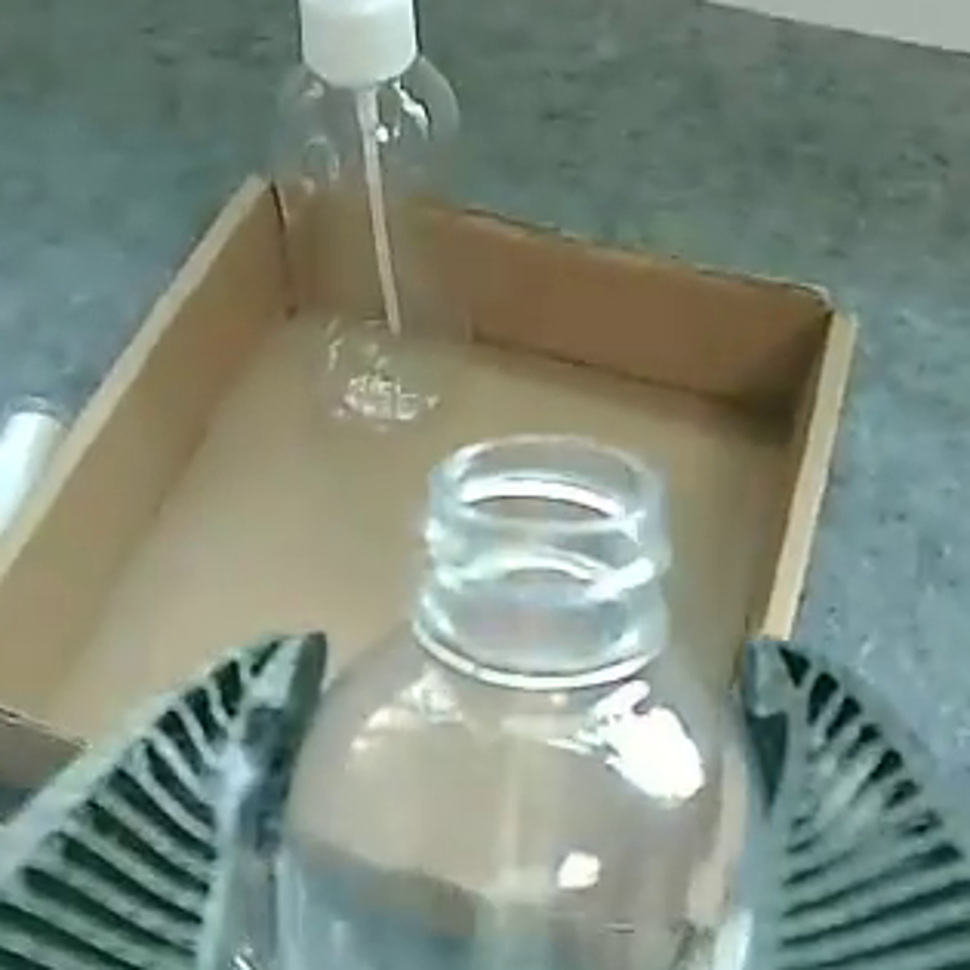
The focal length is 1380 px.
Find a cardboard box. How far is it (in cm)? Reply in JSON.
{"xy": [207, 515], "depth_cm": 32.6}
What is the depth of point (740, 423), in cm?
34.6
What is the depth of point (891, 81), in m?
0.44
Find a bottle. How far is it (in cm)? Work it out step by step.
Location: (364, 109)
Edge pixels: (280, 136), (455, 131)
Size in the image = sqrt((455 - 280)^2 + (136 - 131)^2) = 175 px
Physical size: about 3.7 cm
Depth = focal length * physical size / size in the image = 1380 * 3.7 / 175 = 29.2 cm
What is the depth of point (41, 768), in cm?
26.2
